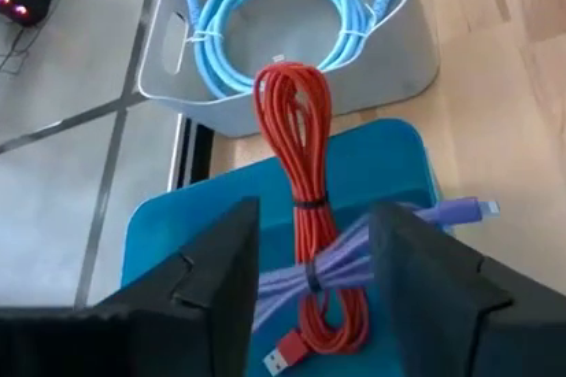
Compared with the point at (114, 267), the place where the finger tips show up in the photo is higher.
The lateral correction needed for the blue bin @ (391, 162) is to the right.
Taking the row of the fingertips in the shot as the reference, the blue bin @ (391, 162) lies above it.
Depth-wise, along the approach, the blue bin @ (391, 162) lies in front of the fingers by 108 mm.
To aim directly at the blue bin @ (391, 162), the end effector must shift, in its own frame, down.
